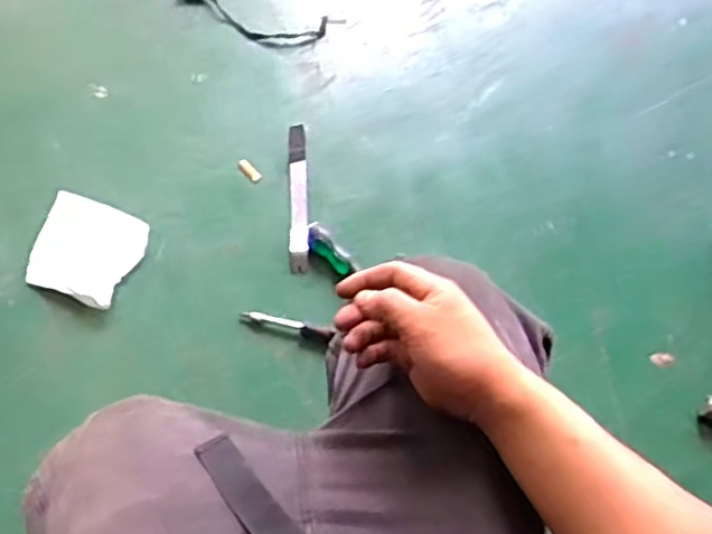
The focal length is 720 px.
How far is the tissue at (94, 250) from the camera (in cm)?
99.5
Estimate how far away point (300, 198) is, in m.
1.03
